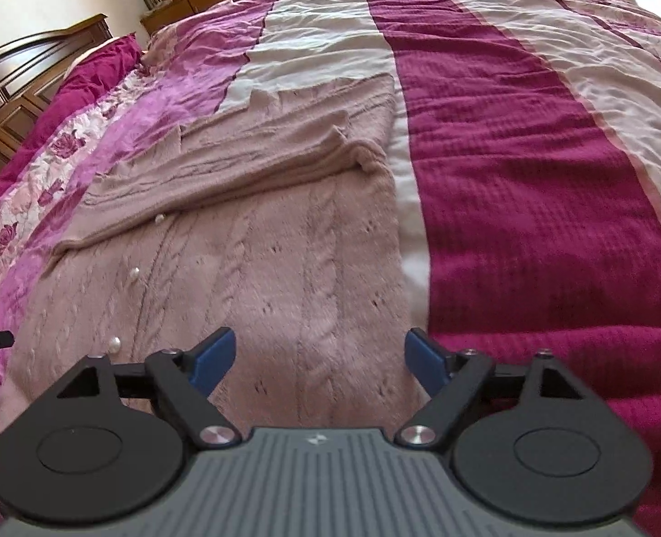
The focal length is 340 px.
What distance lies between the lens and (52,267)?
0.349 metres

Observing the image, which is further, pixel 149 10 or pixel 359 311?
pixel 149 10

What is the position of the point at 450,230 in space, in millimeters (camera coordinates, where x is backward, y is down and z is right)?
(-209, -24, 78)

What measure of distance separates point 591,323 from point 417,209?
13.7cm

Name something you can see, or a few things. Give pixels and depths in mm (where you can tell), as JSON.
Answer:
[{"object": "magenta pillow", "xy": [101, 65], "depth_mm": 942}, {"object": "dark wooden headboard", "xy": [10, 88]}]

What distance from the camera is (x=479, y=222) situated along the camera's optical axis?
203mm

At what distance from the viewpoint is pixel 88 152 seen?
65.2 centimetres

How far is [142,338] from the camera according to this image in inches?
9.02

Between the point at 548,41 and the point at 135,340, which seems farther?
the point at 548,41

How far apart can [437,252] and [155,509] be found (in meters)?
0.198

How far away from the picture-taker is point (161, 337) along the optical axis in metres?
0.224

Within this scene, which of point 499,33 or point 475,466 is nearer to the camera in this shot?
point 475,466

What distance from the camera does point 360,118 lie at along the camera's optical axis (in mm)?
303

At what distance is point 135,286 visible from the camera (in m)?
0.266

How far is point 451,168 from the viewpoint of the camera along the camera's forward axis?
0.236 meters

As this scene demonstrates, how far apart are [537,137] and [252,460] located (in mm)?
293

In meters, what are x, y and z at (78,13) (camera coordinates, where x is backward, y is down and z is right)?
(-1.172, -1.543, -1.528)

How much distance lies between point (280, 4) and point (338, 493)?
1.156 meters
